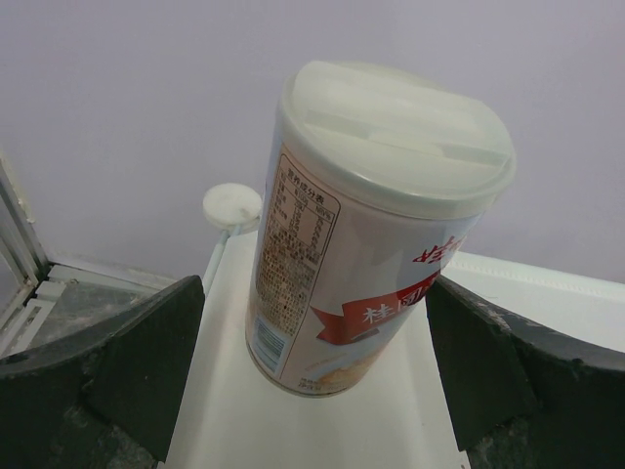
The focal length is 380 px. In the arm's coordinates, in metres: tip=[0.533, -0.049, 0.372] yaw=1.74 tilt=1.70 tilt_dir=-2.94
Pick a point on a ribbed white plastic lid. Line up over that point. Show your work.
Ribbed white plastic lid: pixel (408, 147)
Going straight down, the gripper lands at: (312, 283)
Error right in the picture ≈ 0.010 m
Error up in the picture ≈ -0.016 m (as if seen from straight overhead; perspective puts the point's pixel above the landing spot)
Picture right, in the arm's axes = (cos(yaw), sin(yaw)) = (cos(1.74), sin(1.74)) = (-0.168, 0.986)
Picture up, in the arm's axes = (-sin(yaw), cos(yaw)) = (-0.986, -0.168)
Move = error right · picture right + error up · picture up = 0.010 · (-0.168, 0.986) + (-0.016) · (-0.986, -0.168) = (0.014, 0.013) m
Target = tip + move = (0.533, -0.049) + (0.014, 0.013) = (0.547, -0.036) m
Length of the move = √(0.014² + 0.013²) = 0.019 m
Already lined up (within 0.02 m)? 0.019 < 0.02, so yes
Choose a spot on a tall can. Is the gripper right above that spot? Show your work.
Tall can: pixel (389, 163)
Going straight down, the gripper lands at: (312, 283)
Error right in the picture ≈ 0.005 m
Error up in the picture ≈ -0.023 m (as if seen from straight overhead; perspective puts the point's pixel above the landing spot)
Picture right, in the arm's axes = (cos(yaw), sin(yaw)) = (cos(1.74), sin(1.74)) = (-0.168, 0.986)
Picture up, in the arm's axes = (-sin(yaw), cos(yaw)) = (-0.986, -0.168)
Move = error right · picture right + error up · picture up = 0.005 · (-0.168, 0.986) + (-0.023) · (-0.986, -0.168) = (0.022, 0.009) m
Target = tip + move = (0.533, -0.049) + (0.022, 0.009) = (0.555, -0.040) m
Length of the move = √(0.022² + 0.009²) = 0.024 m
Lined up (within 0.02 m)? 0.024 ≥ 0.02, so no
